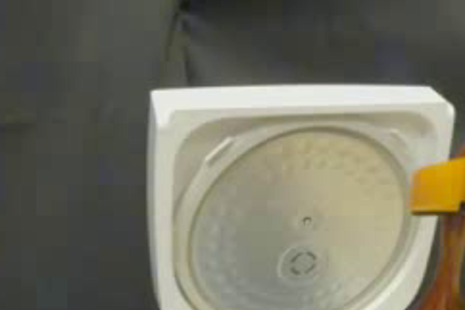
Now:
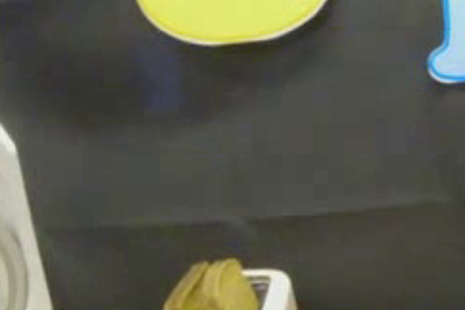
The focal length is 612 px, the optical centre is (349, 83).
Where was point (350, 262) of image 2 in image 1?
out of view
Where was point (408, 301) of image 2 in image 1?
out of view
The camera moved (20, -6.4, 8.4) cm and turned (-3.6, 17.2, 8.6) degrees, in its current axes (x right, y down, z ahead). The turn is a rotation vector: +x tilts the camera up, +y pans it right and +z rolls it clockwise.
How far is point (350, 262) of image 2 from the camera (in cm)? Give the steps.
Match in image 1: out of view, so can't triangulate
Depth by eye ≈ 88.2 cm
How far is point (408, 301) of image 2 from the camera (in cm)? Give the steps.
Match in image 1: out of view, so can't triangulate
Depth by eye ≈ 88.2 cm
